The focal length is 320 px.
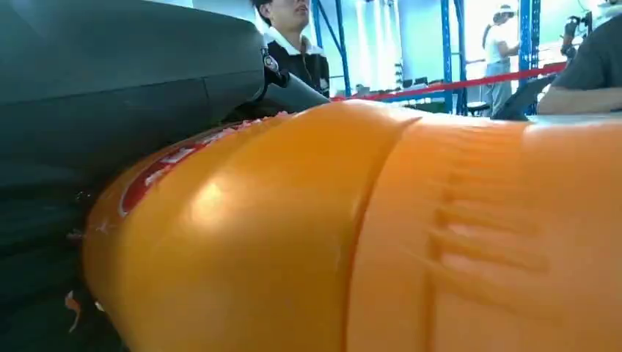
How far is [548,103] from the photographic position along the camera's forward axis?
949 millimetres

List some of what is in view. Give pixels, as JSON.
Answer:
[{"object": "bottle", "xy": [367, 235]}]
